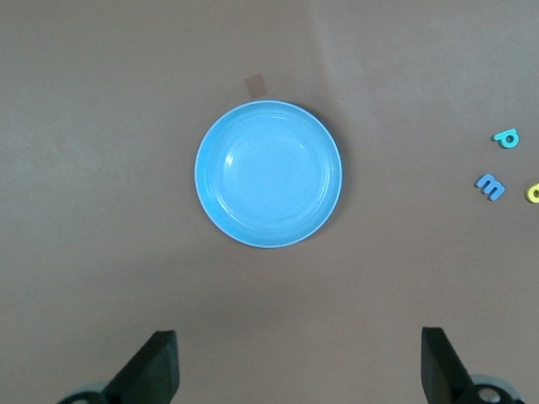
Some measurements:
I need to move sideways to line up with the blue plate @ x=267, y=173, and the move is 7.4cm left.
Only counting the approach direction, the blue plate @ x=267, y=173 is forward of the fingertip plane by 41.2cm.
In tool coordinates, the vertical delta from the gripper's pointing axis to the blue plate @ x=267, y=173 is 3.6cm up.
